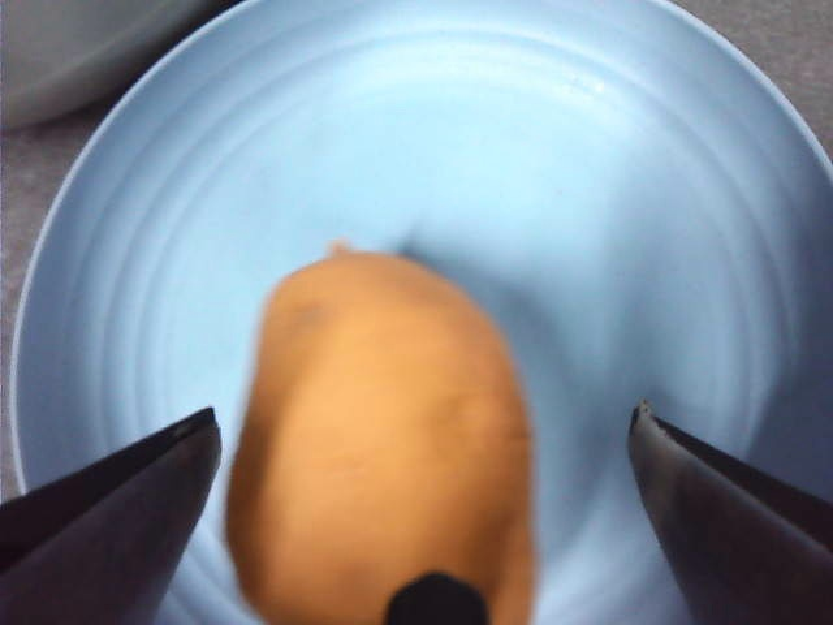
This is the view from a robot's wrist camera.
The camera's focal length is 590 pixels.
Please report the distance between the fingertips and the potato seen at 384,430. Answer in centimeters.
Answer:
around 3.5 cm
